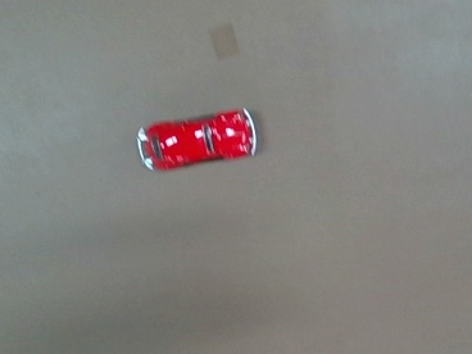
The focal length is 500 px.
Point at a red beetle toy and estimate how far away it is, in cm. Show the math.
Position in the image: (198, 140)
Endpoints: (139, 150), (255, 131)
Apparent span = √((255 - 139)² + (150 - 131)²) = 118 px
True span ≈ 12.0 cm
Distance from the camera = focal length × true span / apparent span = 500 × 12.0 / 118 = 50.8 cm
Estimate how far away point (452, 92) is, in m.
0.488
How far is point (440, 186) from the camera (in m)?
0.512
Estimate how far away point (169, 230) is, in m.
0.531
